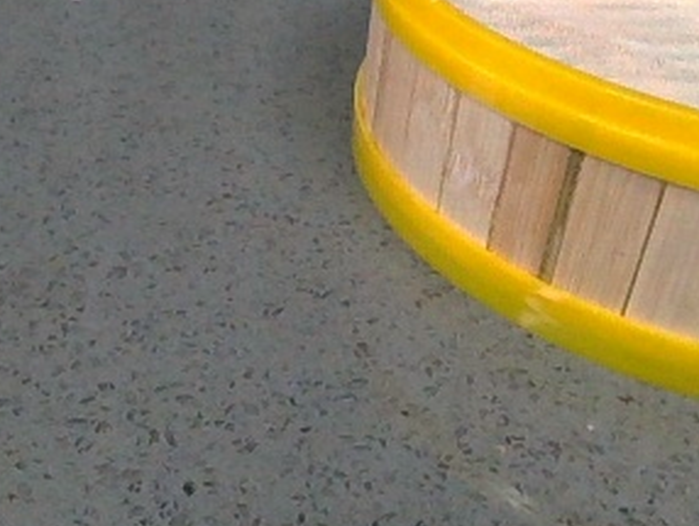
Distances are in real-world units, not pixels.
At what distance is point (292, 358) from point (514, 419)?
5.1 cm

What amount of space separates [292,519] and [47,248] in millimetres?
104

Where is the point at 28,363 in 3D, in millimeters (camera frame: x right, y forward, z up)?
(-72, 215, -23)

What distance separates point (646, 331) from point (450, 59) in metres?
0.08

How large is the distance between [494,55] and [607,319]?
2.56 inches

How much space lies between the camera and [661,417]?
0.23m

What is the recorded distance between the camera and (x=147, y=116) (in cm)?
31.3

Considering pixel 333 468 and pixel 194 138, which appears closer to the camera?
pixel 333 468

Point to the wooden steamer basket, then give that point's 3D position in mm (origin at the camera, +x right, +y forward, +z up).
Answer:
(675,165), at (66, 205, 20)

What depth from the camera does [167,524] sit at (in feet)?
0.61

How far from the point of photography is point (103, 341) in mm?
224

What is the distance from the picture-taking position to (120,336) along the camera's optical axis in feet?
0.74

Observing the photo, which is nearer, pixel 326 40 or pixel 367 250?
pixel 367 250

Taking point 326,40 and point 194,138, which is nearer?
point 194,138

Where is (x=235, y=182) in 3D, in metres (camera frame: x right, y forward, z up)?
(-0.034, 0.285, 0.024)

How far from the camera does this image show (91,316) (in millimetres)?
231

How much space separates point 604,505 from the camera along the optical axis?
205 mm

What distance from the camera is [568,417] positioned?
22.4 centimetres
